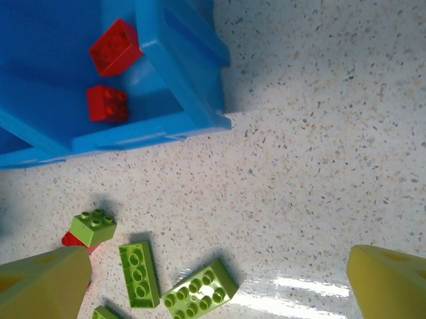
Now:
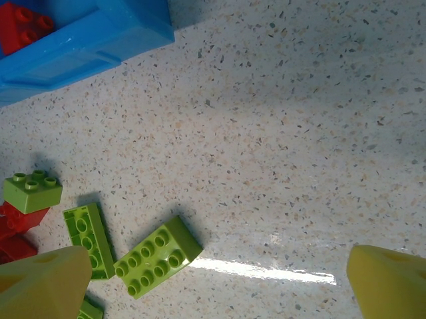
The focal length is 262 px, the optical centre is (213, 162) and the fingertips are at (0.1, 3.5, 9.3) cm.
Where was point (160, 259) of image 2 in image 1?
[205, 295]
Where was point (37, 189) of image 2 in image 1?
[99, 226]
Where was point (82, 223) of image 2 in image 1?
[135, 258]
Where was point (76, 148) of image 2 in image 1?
[133, 194]
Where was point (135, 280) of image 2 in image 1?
[180, 311]
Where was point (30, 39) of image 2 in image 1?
[112, 111]
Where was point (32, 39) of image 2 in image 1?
[113, 111]
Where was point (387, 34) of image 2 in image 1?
[390, 138]
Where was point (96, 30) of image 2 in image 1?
[180, 125]
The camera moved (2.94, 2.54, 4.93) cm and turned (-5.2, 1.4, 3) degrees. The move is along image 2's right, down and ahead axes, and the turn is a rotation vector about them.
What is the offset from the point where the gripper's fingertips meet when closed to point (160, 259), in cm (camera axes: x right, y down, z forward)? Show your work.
Match in image 1: (205, 295)
Lens distortion: small
Without the rotation = (205, 295) rotated by (5.2, -1.4, -3) degrees = (205, 267)
Disparity in x = 205 - 160 = 45 px
Pixels from centre = 205 - 213 = -8 px
Depth = (focal length * move right - pixels from centre * move ahead) / disparity = (262 * 2.94 - (-8) * 4.93) / 45 = (770.28 - (-39.44)) / 45 = 809.72 / 45 = 18.0 cm
Right of the camera = (x - centre x) * depth / focal length = (160 - 213) * 18.0 / 262 = -3.6 cm
Down from the camera = (y - centre y) * depth / focal length = (259 - 162) * 18.0 / 262 = 6.7 cm
Offset = (right, down, depth) - fingertips = (-3.6, 6.7, 18.0) - (0.1, 3.5, 9.3) = (-3.7, 3.2, 8.7) cm
Between the fingers? no
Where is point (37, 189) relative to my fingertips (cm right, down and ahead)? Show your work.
Match in image 1: (99, 226)
Lens distortion: small
Without the rotation = (99, 226) rotated by (5.2, -1.4, -3) degrees = (96, 208)
Disparity in x = 96 - 37 = 59 px
Pixels from centre = 96 - 213 = -117 px
Depth = (focal length * move right - pixels from centre * move ahead) / disparity = (262 * 2.94 - (-117) * 4.93) / 59 = (770.28 - (-576.81)) / 59 = 1347.09 / 59 = 22.8 cm
Right of the camera ~ -15.6 cm
Down from the camera ~ 2.4 cm
Offset = (right, down, depth) - fingertips = (-15.6, 2.4, 22.8) - (0.1, 3.5, 9.3) = (-15.7, -1.1, 13.5) cm
Between the fingers? no
